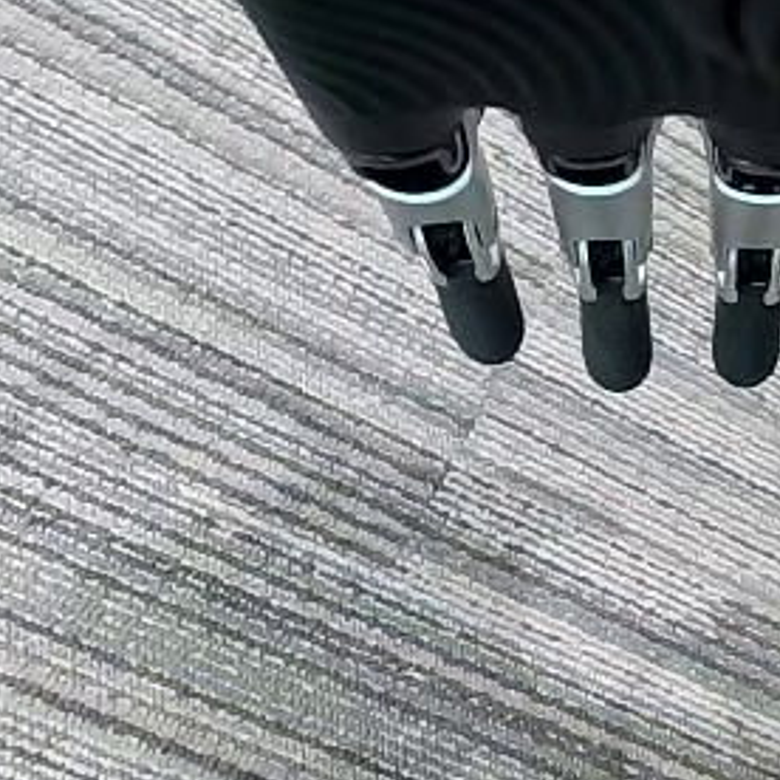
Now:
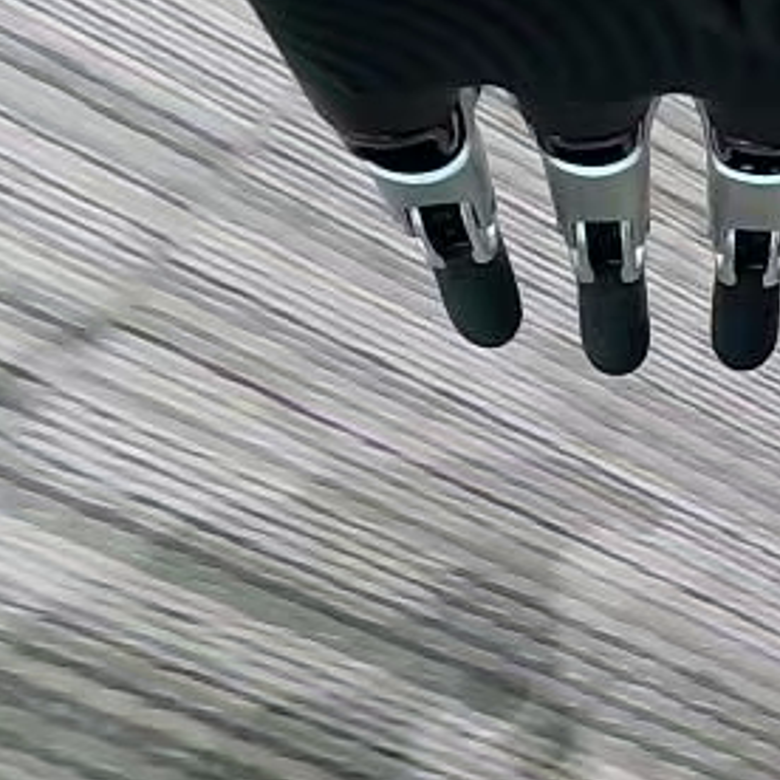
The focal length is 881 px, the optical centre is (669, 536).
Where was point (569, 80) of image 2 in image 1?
on the gripper
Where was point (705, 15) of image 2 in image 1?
on the gripper
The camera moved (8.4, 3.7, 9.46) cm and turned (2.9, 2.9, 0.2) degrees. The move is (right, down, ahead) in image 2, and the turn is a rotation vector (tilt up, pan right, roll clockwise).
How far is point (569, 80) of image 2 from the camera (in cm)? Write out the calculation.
Match in image 1: it moves with the camera, so can't triangulate
Depth by eye ≈ 8.6 cm
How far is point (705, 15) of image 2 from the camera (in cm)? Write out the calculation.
Match in image 1: it moves with the camera, so can't triangulate
Depth by eye ≈ 6.8 cm
